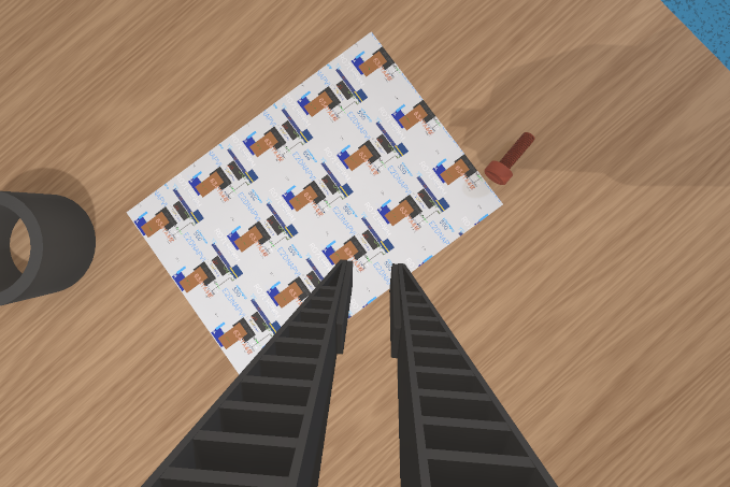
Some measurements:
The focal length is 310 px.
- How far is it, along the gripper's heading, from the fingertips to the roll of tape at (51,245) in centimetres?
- 10.6 centimeters
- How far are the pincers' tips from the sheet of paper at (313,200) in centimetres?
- 18.4 centimeters
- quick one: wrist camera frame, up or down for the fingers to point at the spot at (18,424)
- down
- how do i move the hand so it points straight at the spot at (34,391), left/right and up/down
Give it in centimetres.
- 32.6 centimeters left, 21.1 centimeters down
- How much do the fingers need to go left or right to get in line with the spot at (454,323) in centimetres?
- 7.4 centimeters right
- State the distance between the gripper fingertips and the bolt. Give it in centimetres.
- 19.7 centimeters
